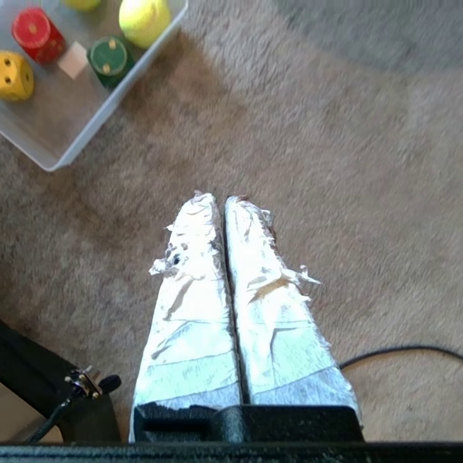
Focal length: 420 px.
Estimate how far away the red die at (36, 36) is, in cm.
51.7
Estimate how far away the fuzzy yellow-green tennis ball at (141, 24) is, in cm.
52.1
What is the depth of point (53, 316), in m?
0.601
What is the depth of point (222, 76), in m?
0.570
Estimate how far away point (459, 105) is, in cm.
57.3
